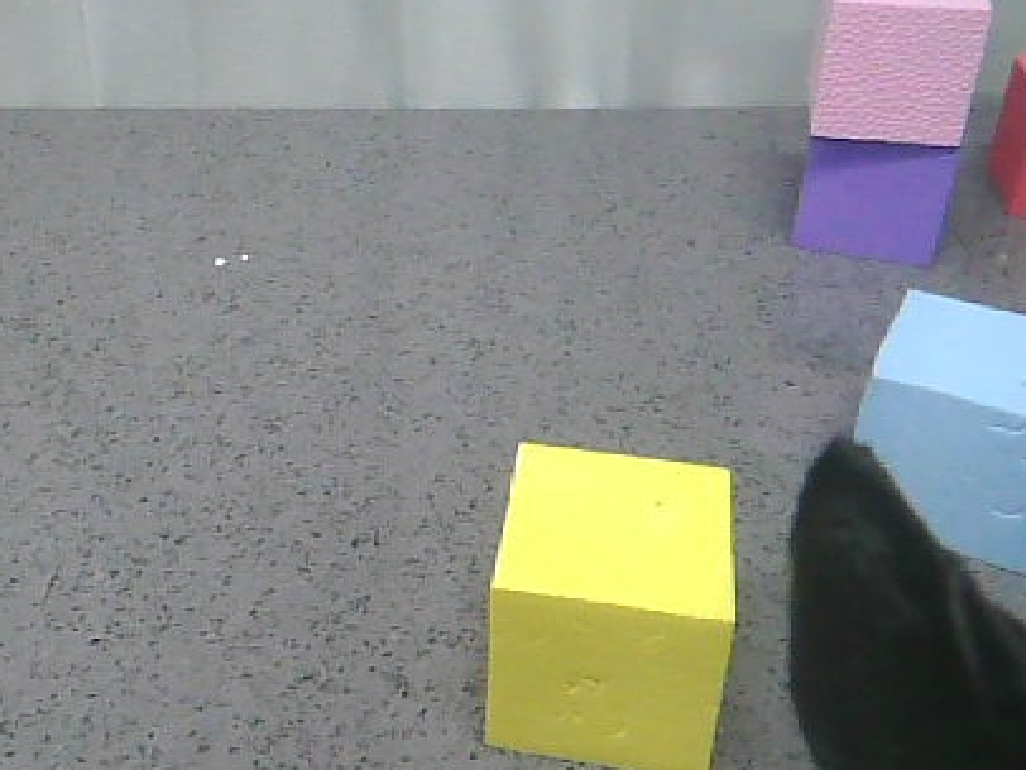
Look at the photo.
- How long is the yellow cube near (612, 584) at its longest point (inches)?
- 3.3 in
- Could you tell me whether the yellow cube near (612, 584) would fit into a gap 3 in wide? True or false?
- true
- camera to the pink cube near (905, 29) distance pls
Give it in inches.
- 19.8 in
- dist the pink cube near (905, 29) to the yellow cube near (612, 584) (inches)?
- 12.0 in
